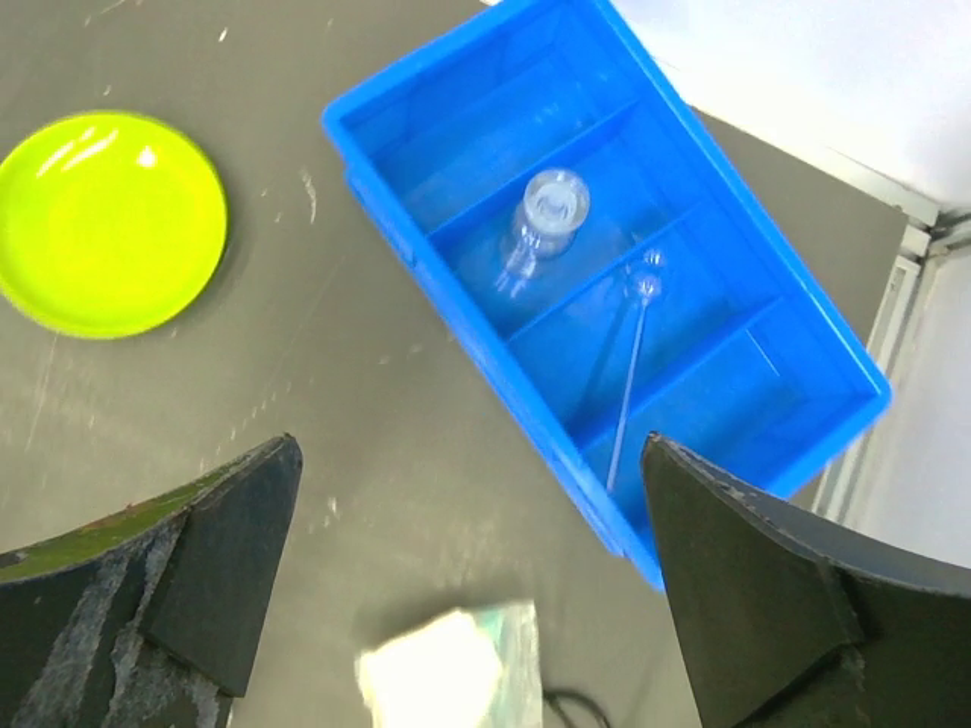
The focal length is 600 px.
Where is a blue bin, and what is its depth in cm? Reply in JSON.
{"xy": [753, 372], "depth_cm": 44.7}
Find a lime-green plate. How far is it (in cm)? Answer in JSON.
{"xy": [113, 203], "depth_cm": 39.8}
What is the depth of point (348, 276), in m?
0.421
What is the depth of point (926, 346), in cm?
50.1
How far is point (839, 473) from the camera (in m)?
0.477
